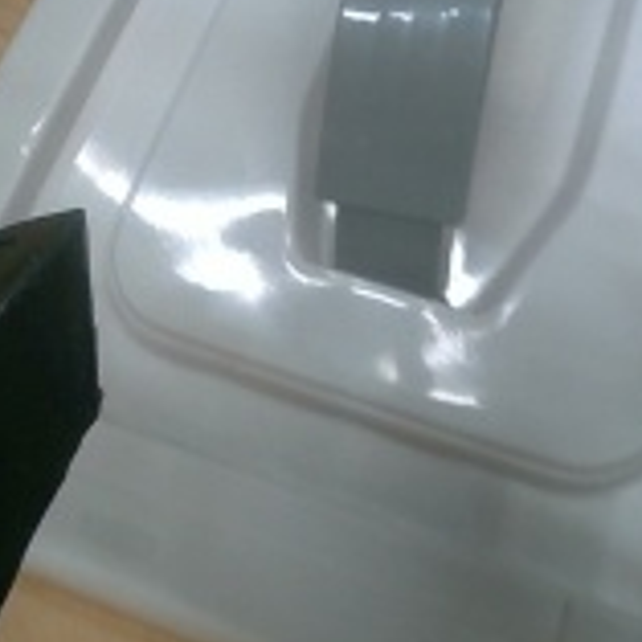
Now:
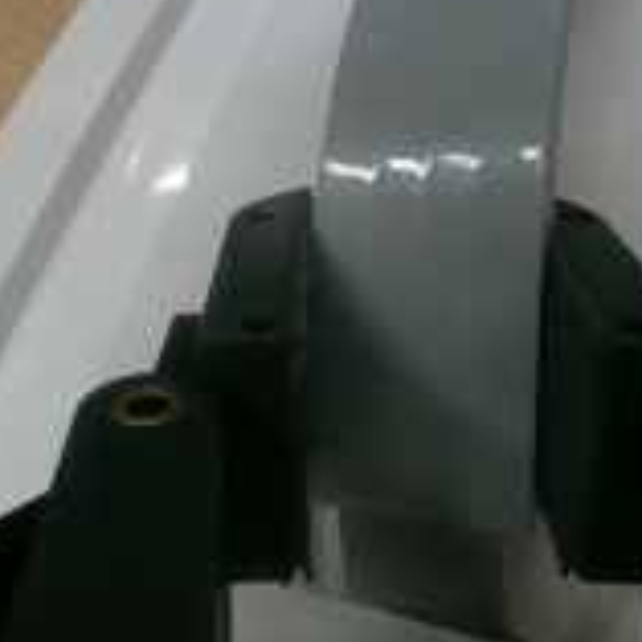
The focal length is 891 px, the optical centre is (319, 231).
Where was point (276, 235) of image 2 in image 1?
moved
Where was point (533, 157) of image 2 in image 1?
moved
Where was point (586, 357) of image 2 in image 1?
on the gripper
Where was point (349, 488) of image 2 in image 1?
moved
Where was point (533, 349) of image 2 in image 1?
moved
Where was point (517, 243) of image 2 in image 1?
moved
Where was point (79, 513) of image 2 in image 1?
on the gripper
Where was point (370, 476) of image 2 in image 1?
moved
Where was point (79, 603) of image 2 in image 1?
on the gripper
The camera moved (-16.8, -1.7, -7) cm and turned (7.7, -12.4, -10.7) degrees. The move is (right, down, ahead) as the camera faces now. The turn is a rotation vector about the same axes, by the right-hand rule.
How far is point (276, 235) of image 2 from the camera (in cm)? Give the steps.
Match in image 1: it moved, so can't triangulate
Estimated depth ~ 10.0 cm
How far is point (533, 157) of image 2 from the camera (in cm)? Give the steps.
Match in image 1: it moved, so can't triangulate
Estimated depth ~ 10.0 cm
